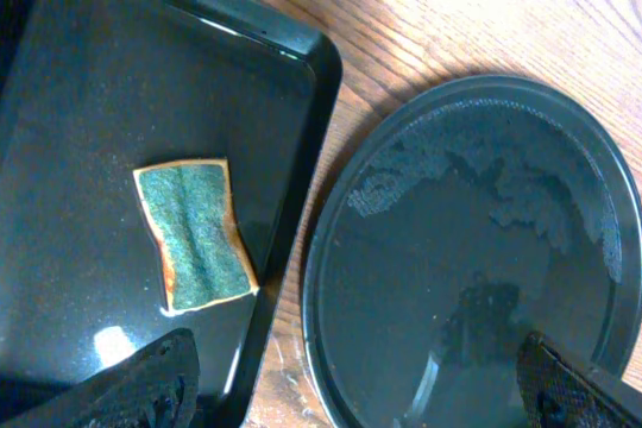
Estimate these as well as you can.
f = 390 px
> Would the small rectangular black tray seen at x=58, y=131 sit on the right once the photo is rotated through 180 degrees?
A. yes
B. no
A.
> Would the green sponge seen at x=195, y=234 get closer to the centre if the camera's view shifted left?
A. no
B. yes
B.
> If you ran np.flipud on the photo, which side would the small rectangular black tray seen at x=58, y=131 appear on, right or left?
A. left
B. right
A.
